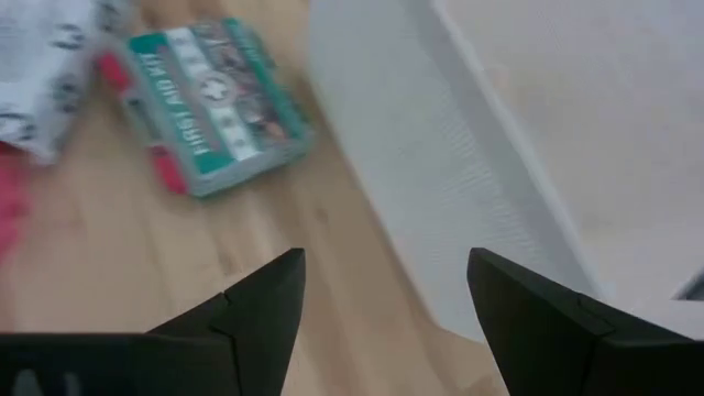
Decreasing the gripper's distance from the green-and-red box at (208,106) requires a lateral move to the left.
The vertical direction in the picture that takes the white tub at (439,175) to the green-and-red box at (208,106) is up.
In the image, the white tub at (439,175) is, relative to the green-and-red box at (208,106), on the right.
